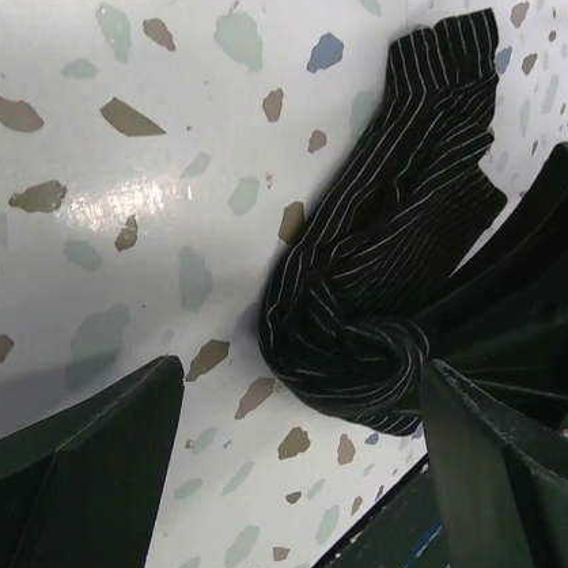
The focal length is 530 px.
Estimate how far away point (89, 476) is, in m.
0.089
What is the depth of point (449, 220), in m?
0.236
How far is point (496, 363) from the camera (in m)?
0.196
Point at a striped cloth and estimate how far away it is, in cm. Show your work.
Location: (409, 203)
Opposite edges: (320, 411), (475, 14)
Span in the image = sqrt((475 - 320)^2 + (411 - 14)^2) = 426 px
Real span: about 17.9 cm
Distance from the camera = focal length * real span / span in the image = 530 * 17.9 / 426 = 22.3 cm
